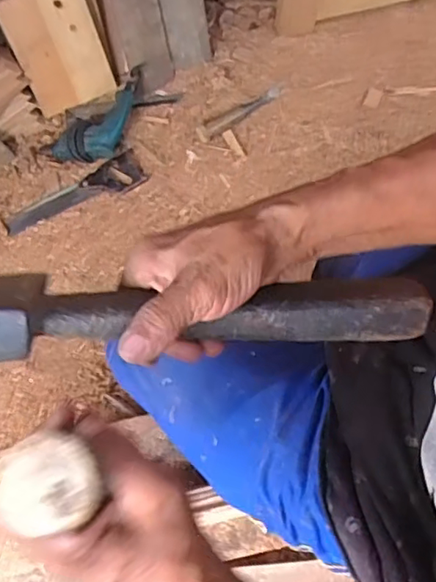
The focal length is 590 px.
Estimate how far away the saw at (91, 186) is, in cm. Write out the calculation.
Edges: (10, 235), (138, 161)
Physical span ≈ 35.2 cm
Span in the image = √((138 − 10)² + (235 − 161)²) = 148 px
Distance from the camera = focal length × physical span ÷ span in the image = 590 × 35.2 ÷ 148 = 140.3 cm
